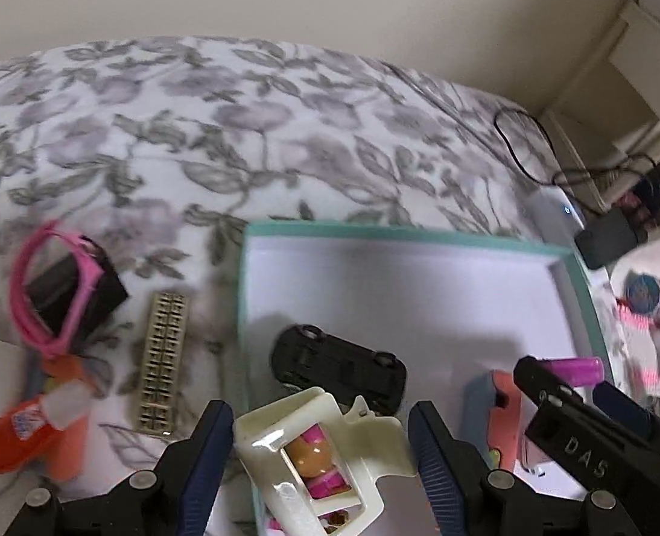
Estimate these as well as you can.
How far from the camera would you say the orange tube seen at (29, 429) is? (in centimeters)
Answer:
approximately 12 cm
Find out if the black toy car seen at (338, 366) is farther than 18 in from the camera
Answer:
no
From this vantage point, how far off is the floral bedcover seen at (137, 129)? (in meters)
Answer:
approximately 0.27 m
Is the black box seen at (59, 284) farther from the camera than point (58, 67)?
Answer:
no
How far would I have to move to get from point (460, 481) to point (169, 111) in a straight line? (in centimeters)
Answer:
approximately 33 cm
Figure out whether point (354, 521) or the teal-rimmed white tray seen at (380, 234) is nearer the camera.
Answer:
point (354, 521)
